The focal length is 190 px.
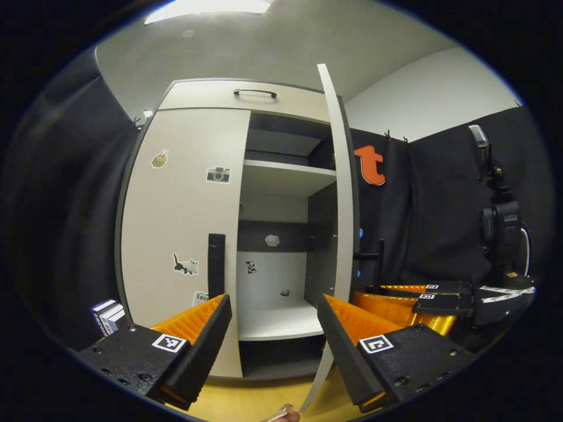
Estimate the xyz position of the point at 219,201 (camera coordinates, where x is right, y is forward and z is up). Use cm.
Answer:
(-11.9, 34.4, 2.0)

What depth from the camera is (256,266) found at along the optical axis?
0.655m

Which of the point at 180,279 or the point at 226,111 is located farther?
the point at 226,111

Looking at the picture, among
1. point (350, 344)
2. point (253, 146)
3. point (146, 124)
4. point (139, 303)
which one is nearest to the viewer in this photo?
point (350, 344)

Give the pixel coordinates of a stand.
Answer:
(499,223)

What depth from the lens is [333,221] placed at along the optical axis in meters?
0.487

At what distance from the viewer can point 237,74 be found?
4.251ft

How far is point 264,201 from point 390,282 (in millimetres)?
909

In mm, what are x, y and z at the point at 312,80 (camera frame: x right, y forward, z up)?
(309, 1399, 1452)

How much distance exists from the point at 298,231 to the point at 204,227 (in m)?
0.422

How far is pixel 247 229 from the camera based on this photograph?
668 mm

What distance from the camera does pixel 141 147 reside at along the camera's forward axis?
0.319 metres

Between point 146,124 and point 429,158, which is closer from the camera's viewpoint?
point 146,124

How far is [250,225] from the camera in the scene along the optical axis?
2.202ft

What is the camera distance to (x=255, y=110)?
40.7 cm

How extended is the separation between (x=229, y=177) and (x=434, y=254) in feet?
3.641

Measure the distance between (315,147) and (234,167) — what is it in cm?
38.1

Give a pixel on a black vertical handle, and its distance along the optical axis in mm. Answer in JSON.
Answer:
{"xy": [216, 264], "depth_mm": 295}

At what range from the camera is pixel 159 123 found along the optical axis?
0.338 metres
